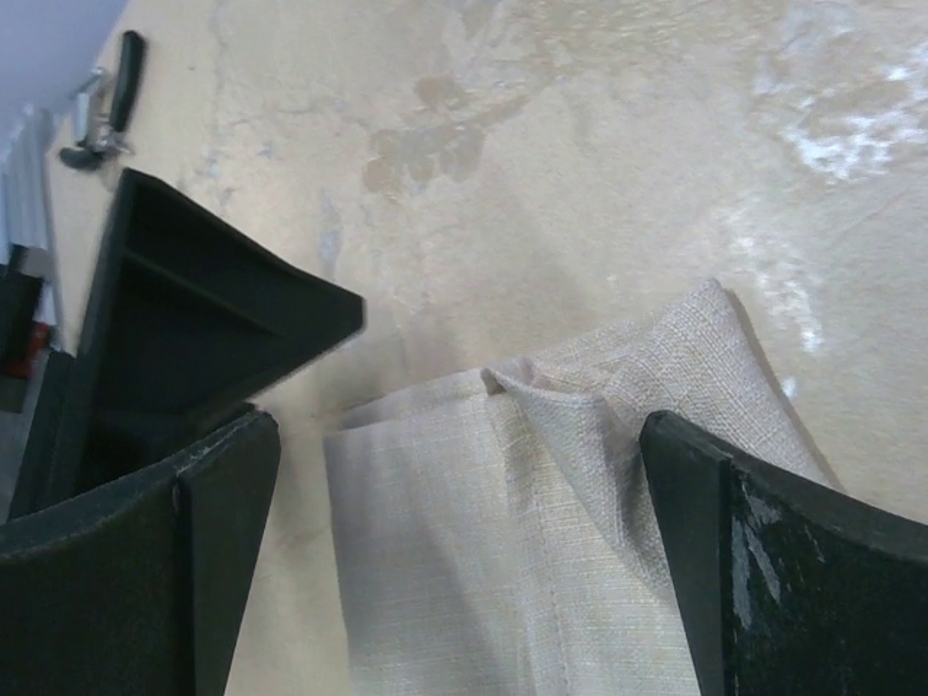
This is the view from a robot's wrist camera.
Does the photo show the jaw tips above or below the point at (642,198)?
below

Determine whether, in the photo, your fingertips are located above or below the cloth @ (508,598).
above

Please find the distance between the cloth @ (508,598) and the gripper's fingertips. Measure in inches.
approximately 2.4 inches

